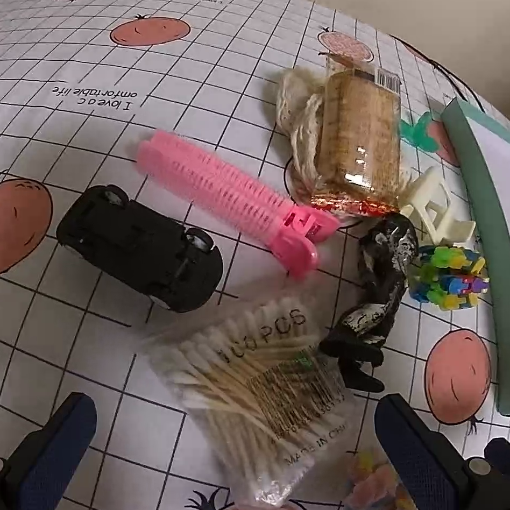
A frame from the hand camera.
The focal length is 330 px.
Operator: I'm wondering whether the black toy car located at (x=143, y=248) is less wide than 0.07 metres.
Robot: yes
Operator: Can you estimate how far the pink comb located at (x=191, y=173) is from the black toy car located at (x=143, y=248)?
Robot: It comes to 0.045 metres.
Operator: Distance of the black toy car located at (x=143, y=248) from the lens?
Robot: That's 0.129 metres.
Operator: Where along the depth axis is the pink comb located at (x=191, y=173), counting from the camera?
Robot: 0.146 metres or so.
